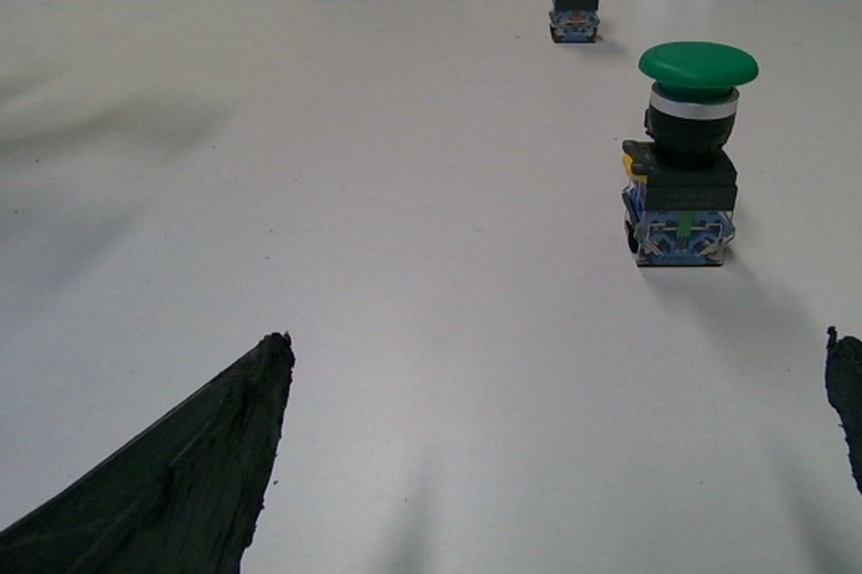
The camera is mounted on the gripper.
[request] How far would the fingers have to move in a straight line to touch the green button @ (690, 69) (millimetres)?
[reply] 134 mm
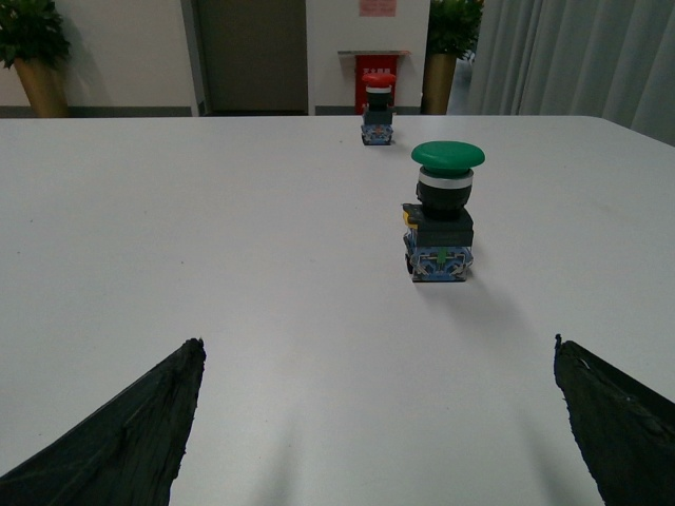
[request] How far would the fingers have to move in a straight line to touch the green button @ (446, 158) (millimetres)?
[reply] 142 mm
